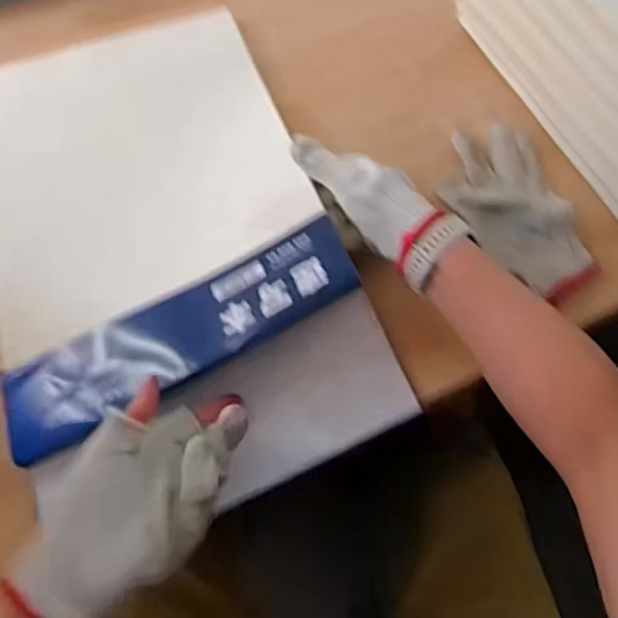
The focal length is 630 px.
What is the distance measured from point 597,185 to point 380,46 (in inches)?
10.19

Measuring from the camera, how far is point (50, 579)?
0.413 meters

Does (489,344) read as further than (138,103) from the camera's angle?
No

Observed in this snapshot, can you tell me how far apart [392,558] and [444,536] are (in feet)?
0.216

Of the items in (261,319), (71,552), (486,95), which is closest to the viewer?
(71,552)

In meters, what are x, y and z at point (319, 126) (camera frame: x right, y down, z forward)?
(0.012, -0.176, 0.578)

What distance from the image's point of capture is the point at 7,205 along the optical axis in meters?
0.556

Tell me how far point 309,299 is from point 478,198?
0.595 ft

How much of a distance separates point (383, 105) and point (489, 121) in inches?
4.08

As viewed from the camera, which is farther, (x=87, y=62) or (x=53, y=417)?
(x=87, y=62)

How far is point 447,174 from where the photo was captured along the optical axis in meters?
0.561

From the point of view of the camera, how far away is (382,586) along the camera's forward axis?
755mm

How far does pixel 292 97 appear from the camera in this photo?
588 millimetres

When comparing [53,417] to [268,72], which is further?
[268,72]

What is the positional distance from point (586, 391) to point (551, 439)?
0.046 metres

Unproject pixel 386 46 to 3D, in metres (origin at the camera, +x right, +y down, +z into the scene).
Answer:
(0.079, -0.271, 0.601)

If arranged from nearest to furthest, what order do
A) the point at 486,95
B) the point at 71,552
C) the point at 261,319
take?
1. the point at 71,552
2. the point at 261,319
3. the point at 486,95

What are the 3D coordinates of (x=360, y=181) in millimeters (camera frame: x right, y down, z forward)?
(41, -100, 467)

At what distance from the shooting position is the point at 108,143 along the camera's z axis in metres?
0.567

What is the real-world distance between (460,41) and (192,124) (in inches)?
11.00

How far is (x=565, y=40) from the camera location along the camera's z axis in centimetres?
47.1

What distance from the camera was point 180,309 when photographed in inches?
19.75

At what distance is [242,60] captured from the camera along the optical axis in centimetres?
58.8
